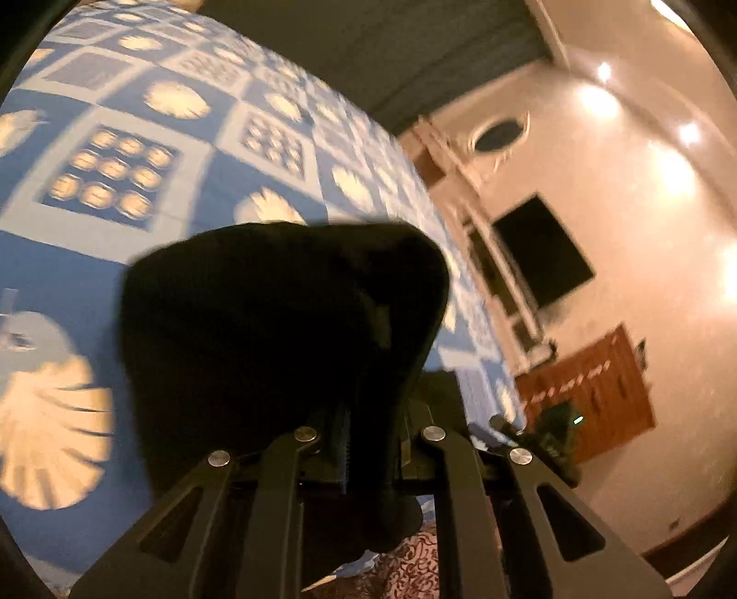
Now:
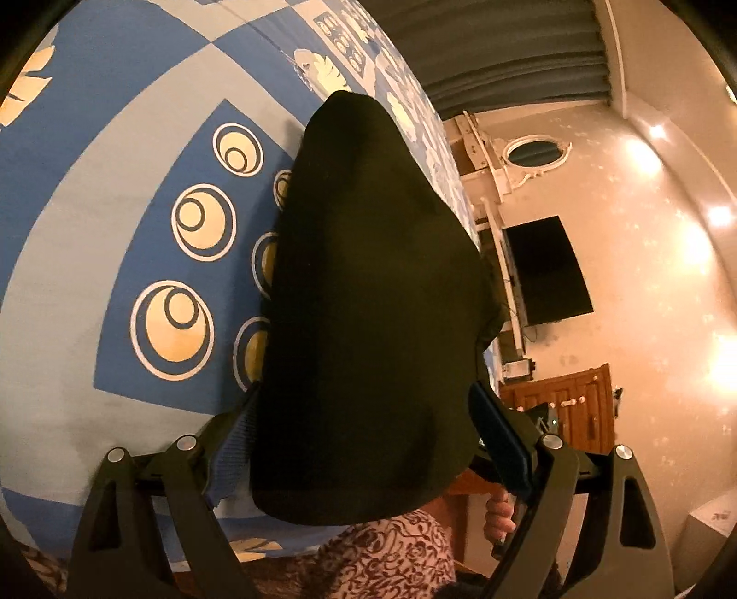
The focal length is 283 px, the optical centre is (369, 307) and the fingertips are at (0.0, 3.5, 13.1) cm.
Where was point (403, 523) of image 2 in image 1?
[426, 535]
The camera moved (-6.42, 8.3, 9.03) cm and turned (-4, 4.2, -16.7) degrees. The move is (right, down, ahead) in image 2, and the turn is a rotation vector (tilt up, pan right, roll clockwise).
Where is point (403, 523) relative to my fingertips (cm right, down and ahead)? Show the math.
Same point in image 1: (426, 535)
Lens distortion: too large to triangulate
Depth by eye ≈ 21.0 cm
Right of the camera ≈ 3.3 cm
Down from the camera ≈ 20.5 cm
From the fingertips = (right, down, depth) − fingertips = (3.3, 20.5, 21.0) − (0.0, 3.5, 13.1) = (3.3, 17.0, 7.9) cm
Between the fingers? no
